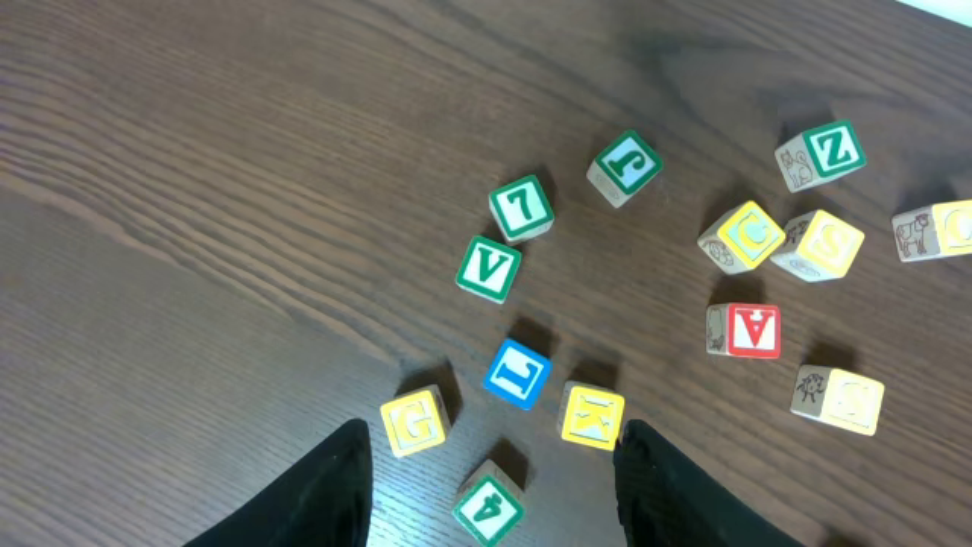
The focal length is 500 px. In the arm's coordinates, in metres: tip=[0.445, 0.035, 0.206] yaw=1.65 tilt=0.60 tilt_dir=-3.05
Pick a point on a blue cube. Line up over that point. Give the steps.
Blue cube: at (514, 380)
Going straight down, the gripper lands at: (488, 381)
Offset right in the picture ≈ 0.014 m
Offset up in the picture ≈ 0.001 m
Picture right, in the arm's axes = (cos(yaw), sin(yaw)) = (cos(1.65), sin(1.65)) = (-0.079, 0.997)
Picture up, in the arm's axes = (-sin(yaw), cos(yaw)) = (-0.997, -0.079)
Move = offset right · picture right + offset up · picture up = 0.014 · (-0.079, 0.997) + 0.001 · (-0.997, -0.079) = (-0.002, 0.014) m
New position = tip + move = (0.445, 0.035) + (-0.002, 0.014) = (0.443, 0.049) m
Length of the move = √((-0.002)² + 0.014²) = 0.014 m
Lined up before the move (within 0.02 m)? 0.014 < 0.02, so yes
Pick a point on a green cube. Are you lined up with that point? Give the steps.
Green cube: at (488, 511)
Going straight down, the gripper lands at: (488, 381)
Offset right in the picture ≈ 0.001 m
Offset up in the picture ≈ -0.068 m
Picture right, in the arm's axes = (cos(yaw), sin(yaw)) = (cos(1.65), sin(1.65)) = (-0.079, 0.997)
Picture up, in the arm's axes = (-sin(yaw), cos(yaw)) = (-0.997, -0.079)
Move = offset right · picture right + offset up · picture up = 0.001 · (-0.079, 0.997) + (-0.068) · (-0.997, -0.079) = (0.068, 0.006) m
New position = tip + move = (0.445, 0.035) + (0.068, 0.006) = (0.513, 0.041) m
Length of the move = √(0.068² + 0.006²) = 0.068 m
Lined up (within 0.02 m)? 0.068 ≥ 0.02, so no
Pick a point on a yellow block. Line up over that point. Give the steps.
Yellow block: at (413, 415)
Going straight down, the gripper lands at: (488, 381)
Offset right in the picture ≈ -0.041 m
Offset up in the picture ≈ -0.019 m
Picture right, in the arm's axes = (cos(yaw), sin(yaw)) = (cos(1.65), sin(1.65)) = (-0.079, 0.997)
Picture up, in the arm's axes = (-sin(yaw), cos(yaw)) = (-0.997, -0.079)
Move = offset right · picture right + offset up · picture up = -0.041 · (-0.079, 0.997) + (-0.019) · (-0.997, -0.079) = (0.022, -0.039) m
New position = tip + move = (0.445, 0.035) + (0.022, -0.039) = (0.467, -0.004) m
Length of the move = √(0.022² + (-0.039)²) = 0.045 m
Lined up before the move (within 0.02 m)? 0.045 ≥ 0.02, so no
